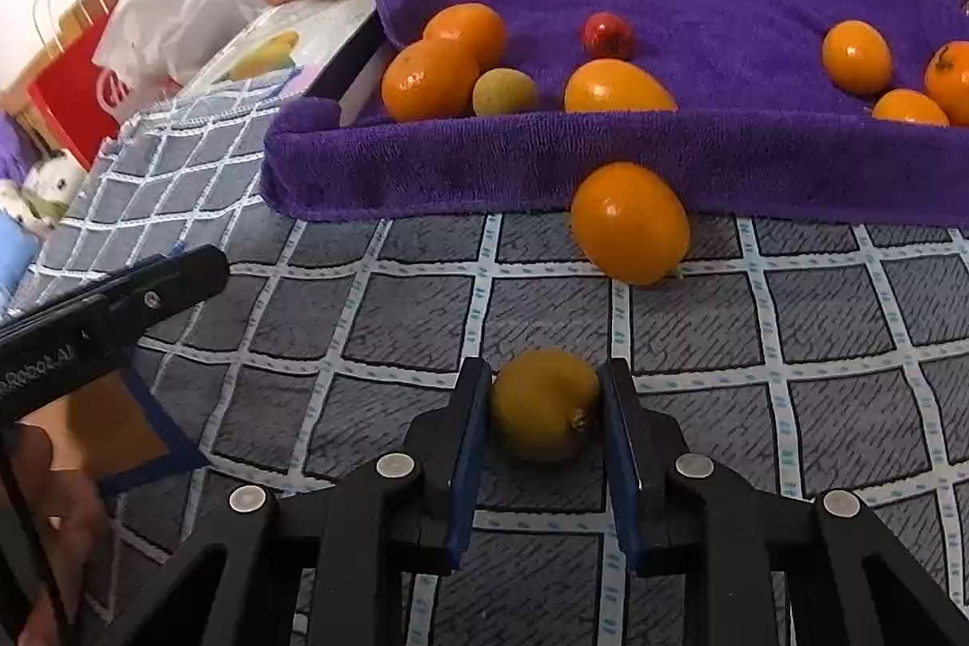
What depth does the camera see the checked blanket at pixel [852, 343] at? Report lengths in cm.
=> 11.8 cm.
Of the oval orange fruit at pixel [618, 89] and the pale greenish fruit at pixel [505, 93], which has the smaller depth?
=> The oval orange fruit.
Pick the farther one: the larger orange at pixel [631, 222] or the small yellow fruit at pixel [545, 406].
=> The larger orange.
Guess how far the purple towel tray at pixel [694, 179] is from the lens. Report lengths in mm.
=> 142 mm.
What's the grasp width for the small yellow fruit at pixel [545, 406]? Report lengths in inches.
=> 0.9 in.
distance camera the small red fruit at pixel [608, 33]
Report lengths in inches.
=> 7.9 in.
